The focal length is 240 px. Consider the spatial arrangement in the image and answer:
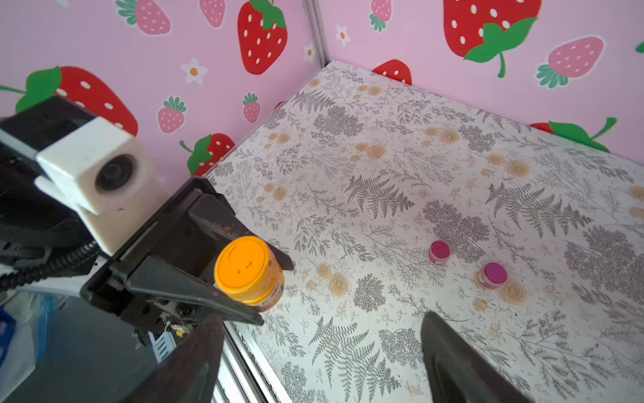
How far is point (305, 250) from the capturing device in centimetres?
51.9

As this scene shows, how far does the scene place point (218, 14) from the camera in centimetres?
57.7

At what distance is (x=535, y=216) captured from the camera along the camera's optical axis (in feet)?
1.45

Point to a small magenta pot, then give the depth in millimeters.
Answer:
[438, 250], 424 millimeters

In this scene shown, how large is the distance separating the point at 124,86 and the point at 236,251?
624mm

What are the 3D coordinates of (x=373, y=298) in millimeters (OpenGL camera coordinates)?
(95, -166, -441)

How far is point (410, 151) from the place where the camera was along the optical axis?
57.1 cm

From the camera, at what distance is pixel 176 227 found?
0.16 meters

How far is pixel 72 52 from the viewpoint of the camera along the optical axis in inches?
17.57

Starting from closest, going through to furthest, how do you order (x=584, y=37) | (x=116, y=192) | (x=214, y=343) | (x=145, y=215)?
1. (x=214, y=343)
2. (x=116, y=192)
3. (x=145, y=215)
4. (x=584, y=37)

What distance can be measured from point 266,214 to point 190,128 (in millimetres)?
341

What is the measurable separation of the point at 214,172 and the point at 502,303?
73.7cm

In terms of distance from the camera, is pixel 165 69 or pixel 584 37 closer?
pixel 584 37

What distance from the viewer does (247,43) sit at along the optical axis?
25.94 inches

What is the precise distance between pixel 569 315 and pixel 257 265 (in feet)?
1.62

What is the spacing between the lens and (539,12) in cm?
40.3

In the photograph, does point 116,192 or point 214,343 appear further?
point 116,192

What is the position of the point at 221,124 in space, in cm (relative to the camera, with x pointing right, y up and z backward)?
(-31.5, 22.6, -72.8)
